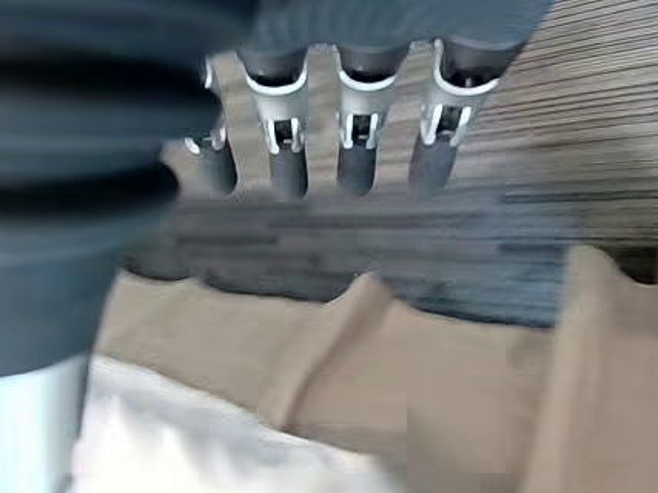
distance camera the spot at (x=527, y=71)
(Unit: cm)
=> It's about 64.8 centimetres away.
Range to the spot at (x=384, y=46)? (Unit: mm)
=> About 99 millimetres from the camera.
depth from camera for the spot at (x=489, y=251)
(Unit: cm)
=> I'd say 75.5 centimetres.
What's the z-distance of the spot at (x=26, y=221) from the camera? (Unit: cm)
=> About 5.8 centimetres from the camera.
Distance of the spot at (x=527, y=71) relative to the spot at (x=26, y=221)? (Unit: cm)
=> The distance is about 68.8 centimetres.
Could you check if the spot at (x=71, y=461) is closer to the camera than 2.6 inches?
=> No.
